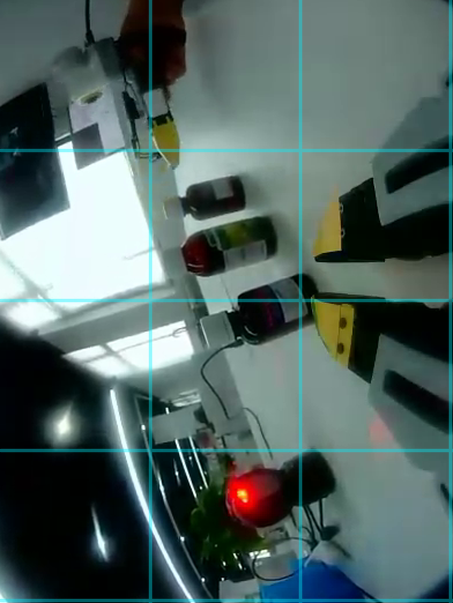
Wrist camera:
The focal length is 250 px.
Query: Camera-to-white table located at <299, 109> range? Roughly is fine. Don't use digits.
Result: Thirteen centimetres.
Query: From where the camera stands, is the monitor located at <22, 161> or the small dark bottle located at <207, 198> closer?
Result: The small dark bottle.
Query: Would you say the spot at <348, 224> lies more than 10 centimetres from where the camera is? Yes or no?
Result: No.
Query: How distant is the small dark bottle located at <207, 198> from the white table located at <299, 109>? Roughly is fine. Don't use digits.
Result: Seventeen centimetres.
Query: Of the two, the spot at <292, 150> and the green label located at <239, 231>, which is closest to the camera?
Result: The spot at <292, 150>.
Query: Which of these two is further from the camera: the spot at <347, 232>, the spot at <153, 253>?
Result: The spot at <153, 253>.
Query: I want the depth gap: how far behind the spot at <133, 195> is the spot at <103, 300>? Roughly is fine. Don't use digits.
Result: Eighty-one centimetres.
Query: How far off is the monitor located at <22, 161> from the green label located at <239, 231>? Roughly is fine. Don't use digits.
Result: One hundred eleven centimetres.
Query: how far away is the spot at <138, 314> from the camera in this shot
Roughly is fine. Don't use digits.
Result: Two hundred sixty-one centimetres.
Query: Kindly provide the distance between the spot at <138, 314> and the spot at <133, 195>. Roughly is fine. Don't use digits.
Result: One hundred forty-three centimetres.
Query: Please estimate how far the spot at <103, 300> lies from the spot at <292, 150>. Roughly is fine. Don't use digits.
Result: Two hundred fifty-nine centimetres.
